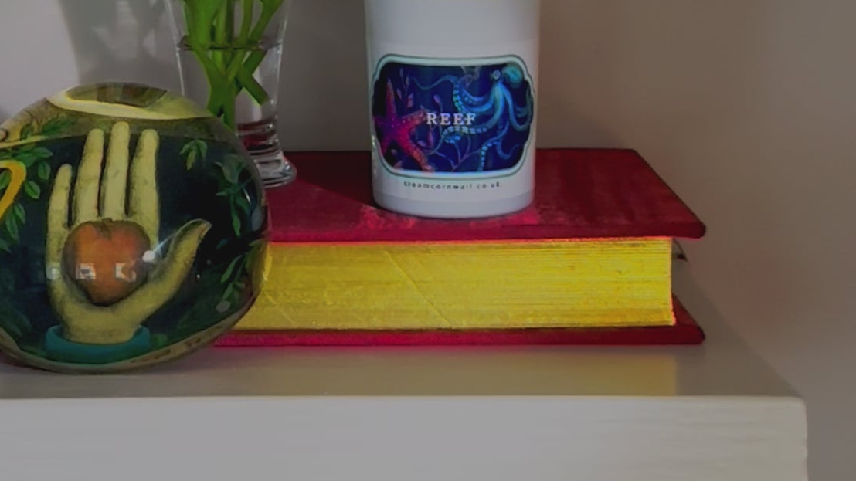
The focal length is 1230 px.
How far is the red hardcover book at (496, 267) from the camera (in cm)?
44.6
